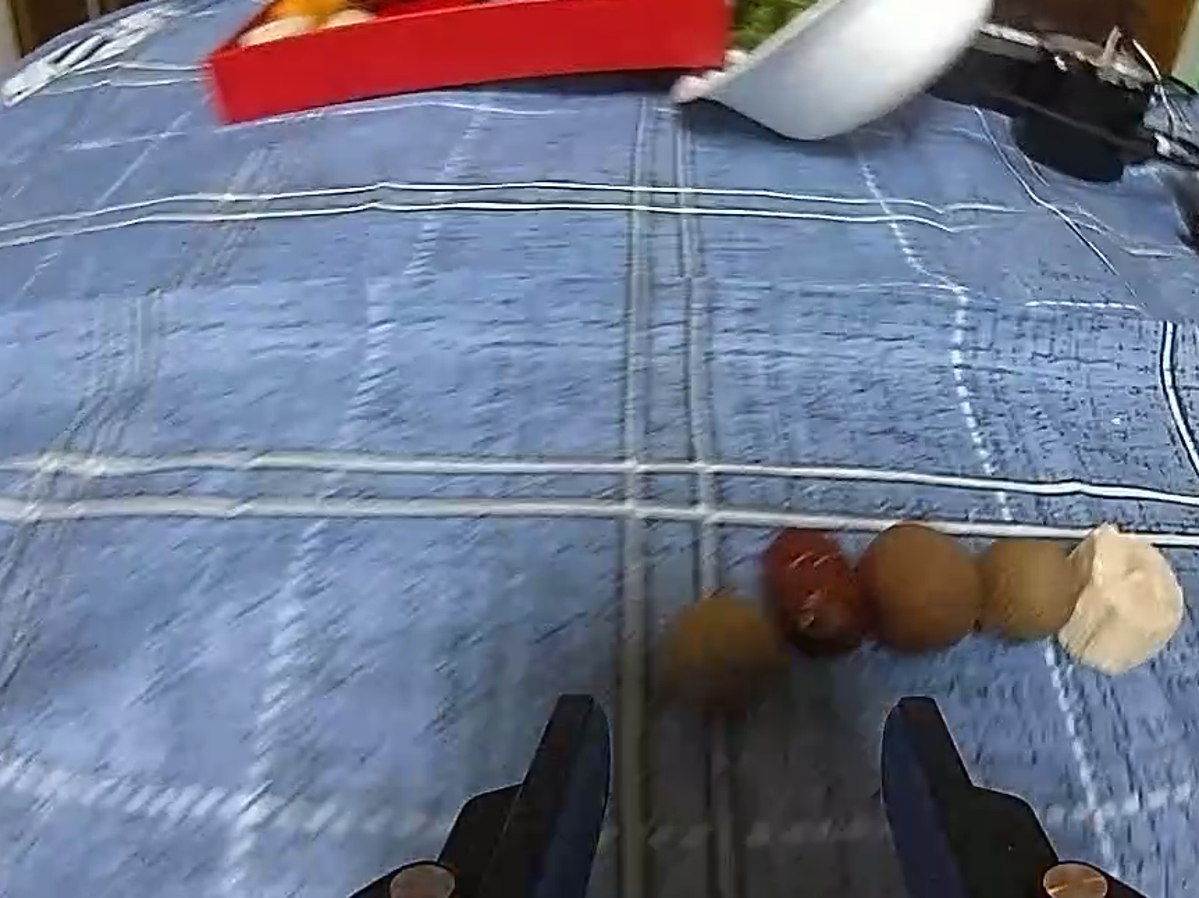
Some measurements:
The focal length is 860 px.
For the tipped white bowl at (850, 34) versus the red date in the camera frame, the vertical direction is up.
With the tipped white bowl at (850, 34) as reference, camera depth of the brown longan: closer.
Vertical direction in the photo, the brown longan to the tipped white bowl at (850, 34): up.
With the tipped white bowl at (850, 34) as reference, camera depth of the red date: closer.
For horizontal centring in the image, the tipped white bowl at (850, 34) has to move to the left.
